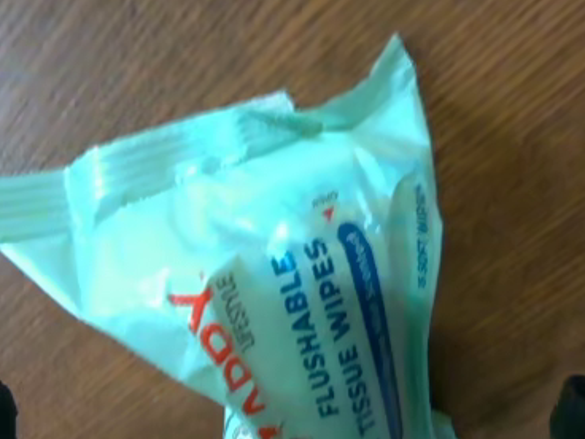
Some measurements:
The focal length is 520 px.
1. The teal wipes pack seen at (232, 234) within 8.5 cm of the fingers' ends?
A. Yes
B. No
A.
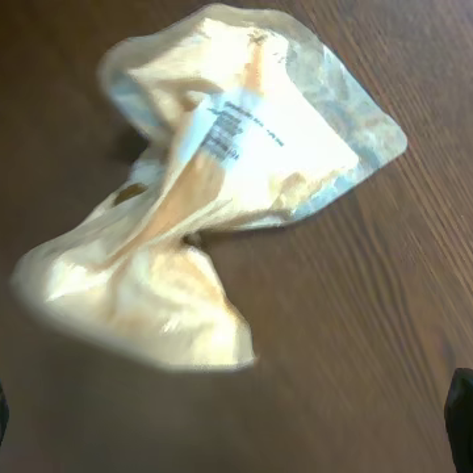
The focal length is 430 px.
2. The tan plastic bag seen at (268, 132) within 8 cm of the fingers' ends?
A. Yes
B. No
B.
